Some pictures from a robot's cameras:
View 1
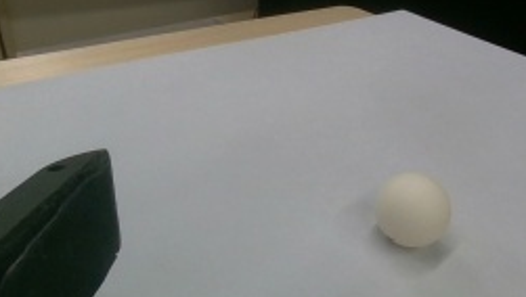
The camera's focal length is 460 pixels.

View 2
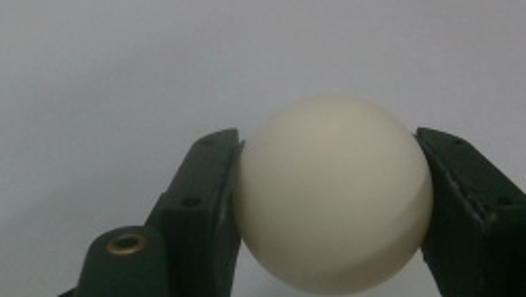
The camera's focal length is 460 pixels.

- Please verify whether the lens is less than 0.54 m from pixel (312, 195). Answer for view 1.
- yes
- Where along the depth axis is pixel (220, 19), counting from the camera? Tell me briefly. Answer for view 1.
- Around 1.76 m.
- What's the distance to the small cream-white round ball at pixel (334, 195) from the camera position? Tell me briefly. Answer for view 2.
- Around 0.07 m.
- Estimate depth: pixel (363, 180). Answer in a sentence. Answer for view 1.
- I'd estimate 0.30 m.
